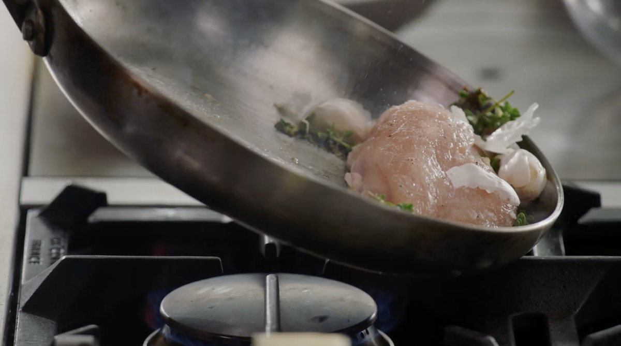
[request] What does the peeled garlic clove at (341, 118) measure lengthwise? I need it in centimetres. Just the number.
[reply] 3.8
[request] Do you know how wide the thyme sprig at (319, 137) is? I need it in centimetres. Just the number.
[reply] 1.8
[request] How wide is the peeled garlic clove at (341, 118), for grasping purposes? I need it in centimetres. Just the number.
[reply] 1.9
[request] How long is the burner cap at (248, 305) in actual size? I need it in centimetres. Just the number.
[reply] 10.2
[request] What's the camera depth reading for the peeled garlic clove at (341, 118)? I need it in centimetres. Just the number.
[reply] 49.4
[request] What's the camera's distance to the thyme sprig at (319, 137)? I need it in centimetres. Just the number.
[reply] 49.1
